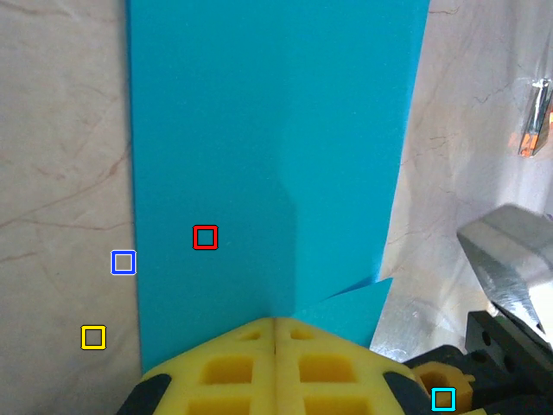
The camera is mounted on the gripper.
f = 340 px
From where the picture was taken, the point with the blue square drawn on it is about 6.0 centimeters away.
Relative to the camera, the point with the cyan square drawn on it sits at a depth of 13.4 centimeters.
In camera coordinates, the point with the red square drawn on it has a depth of 6.9 centimeters.
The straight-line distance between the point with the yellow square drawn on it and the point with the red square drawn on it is 2.6 centimeters.
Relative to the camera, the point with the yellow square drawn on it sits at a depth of 6.0 centimeters.
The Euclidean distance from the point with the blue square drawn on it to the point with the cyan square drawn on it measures 13.7 centimeters.
